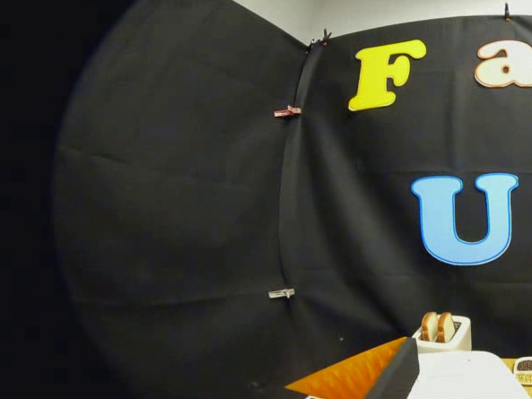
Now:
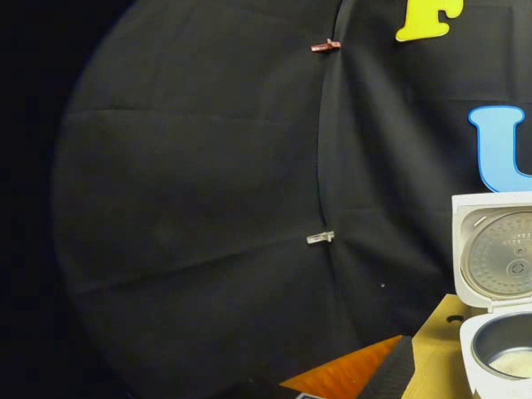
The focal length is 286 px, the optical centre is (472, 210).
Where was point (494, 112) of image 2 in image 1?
[435, 183]
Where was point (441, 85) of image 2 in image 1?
[388, 156]
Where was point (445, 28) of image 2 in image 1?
[392, 97]
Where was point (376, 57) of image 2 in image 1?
[332, 125]
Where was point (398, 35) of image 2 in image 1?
[350, 104]
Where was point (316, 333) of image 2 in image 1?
[279, 379]
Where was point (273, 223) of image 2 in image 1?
[238, 278]
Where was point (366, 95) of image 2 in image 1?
[322, 163]
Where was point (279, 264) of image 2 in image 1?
[244, 314]
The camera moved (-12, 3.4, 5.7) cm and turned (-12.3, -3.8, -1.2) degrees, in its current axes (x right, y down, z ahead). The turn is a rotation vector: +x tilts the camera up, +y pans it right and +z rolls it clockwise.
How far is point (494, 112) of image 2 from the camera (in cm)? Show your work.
In image 1: (435, 183)
Lens distortion: too large to triangulate
Depth by eye: about 79.4 cm
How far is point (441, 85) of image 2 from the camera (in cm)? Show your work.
In image 1: (388, 156)
Lens distortion: too large to triangulate
Depth by eye: about 79.3 cm
